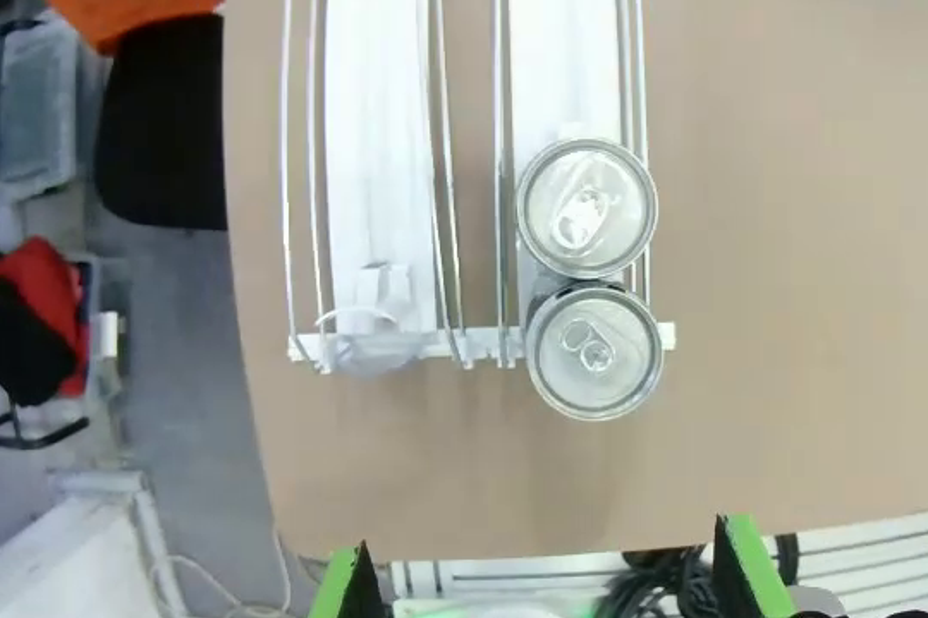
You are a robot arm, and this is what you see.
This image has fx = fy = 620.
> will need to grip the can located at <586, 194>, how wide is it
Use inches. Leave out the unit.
2.1
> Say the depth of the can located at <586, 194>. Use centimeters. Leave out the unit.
23.0
